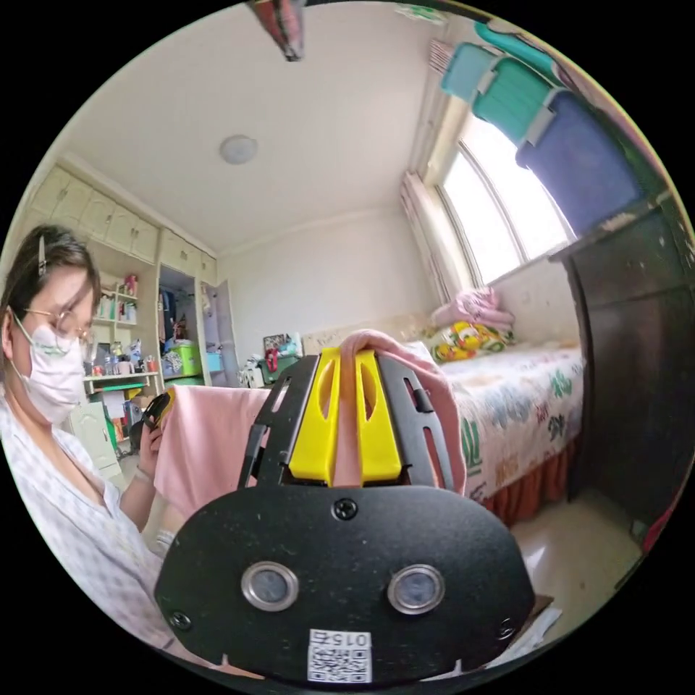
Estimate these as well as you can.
Is point (398, 246) more than 4 m from where the picture was taken? Answer yes or no. -> No
Identify the one closer to the camera: point (496, 318) or point (216, 314). -> point (496, 318)
What is the distance between the camera and point (236, 258)? Use m. Number only. -> 2.69
In this picture, how far from the camera is point (163, 344)? Use m. Number only. -> 1.76
Distance of point (224, 289) from the lens? Use m. Number only. -> 2.64
How far off is point (328, 226) from whoever took this picture? Use m. Number only. -> 2.69
How far are point (224, 289) and point (328, 226) from each other? Use m. Number only. -> 1.79
